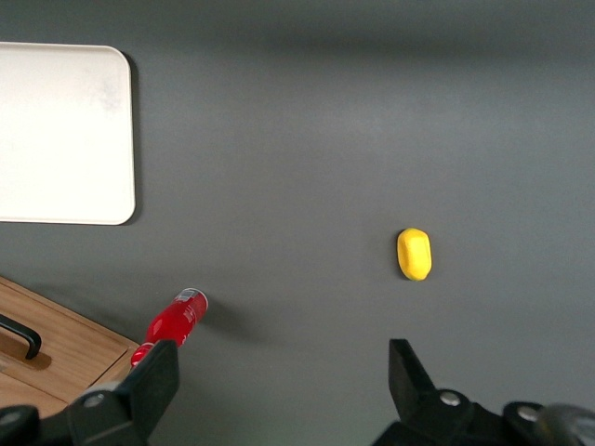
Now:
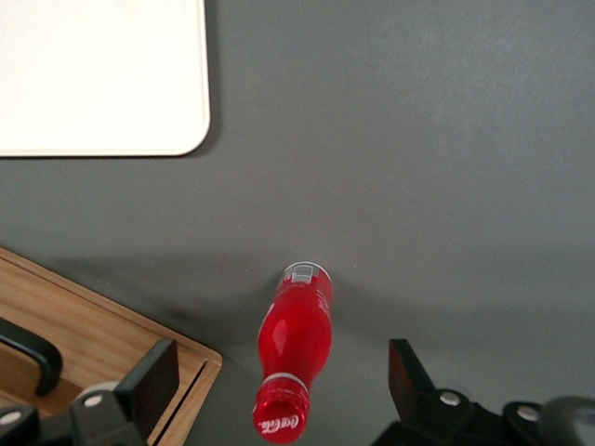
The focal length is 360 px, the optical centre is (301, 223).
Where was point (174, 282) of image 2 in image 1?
[111, 299]
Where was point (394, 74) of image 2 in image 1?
[241, 184]
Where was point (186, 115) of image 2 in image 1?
[120, 201]
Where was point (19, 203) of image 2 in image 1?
[14, 248]
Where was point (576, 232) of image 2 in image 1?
[349, 275]
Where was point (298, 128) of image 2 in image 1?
[187, 211]
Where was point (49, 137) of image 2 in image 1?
[36, 210]
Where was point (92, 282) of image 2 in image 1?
[58, 299]
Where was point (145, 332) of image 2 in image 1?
[91, 329]
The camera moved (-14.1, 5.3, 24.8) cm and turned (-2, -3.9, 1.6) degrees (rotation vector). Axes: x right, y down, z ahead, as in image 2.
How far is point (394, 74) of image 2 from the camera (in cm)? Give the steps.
Same point in image 1: (241, 184)
Lens distortion: small
Without the rotation = (241, 184) rotated by (2, 3.9, -1.6) degrees = (265, 173)
Shift in x = 265 - 394 = -129 px
Pixels from centre = 265 - 301 = -36 px
Depth = (focal length * move right - pixels from centre * move ahead) / shift = (360 * (-14.1) - (-36) * 24.8) / (-129) = (-5076 - (-892.8)) / (-129) = -4183.2 / (-129) = 32.4 cm
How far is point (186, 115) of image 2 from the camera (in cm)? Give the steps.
Same point in image 1: (120, 201)
Lens distortion: small
Without the rotation = (120, 201) rotated by (2, 3.9, -1.6) degrees = (149, 194)
Shift in y = 194 - 115 = 79 px
Pixels from centre = 194 - 223 = -29 px
Depth = (focal length * move down - pixels from centre * move ahead) / shift = (360 * 5.3 - (-29) * 24.8) / 79 = (1908 - (-719.2)) / 79 = 2627.2 / 79 = 33.3 cm
